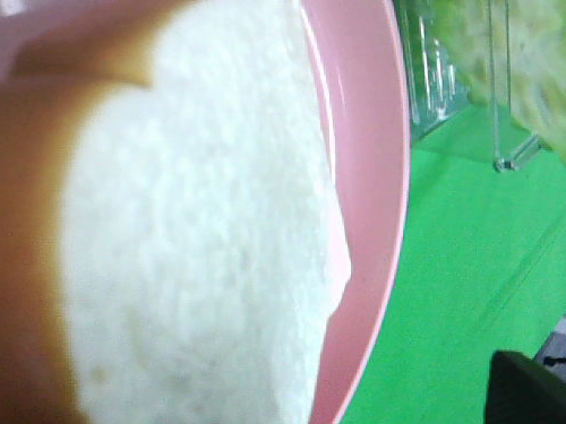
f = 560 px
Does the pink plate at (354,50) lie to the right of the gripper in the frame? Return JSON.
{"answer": true}
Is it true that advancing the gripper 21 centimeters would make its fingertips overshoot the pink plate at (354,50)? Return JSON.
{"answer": true}
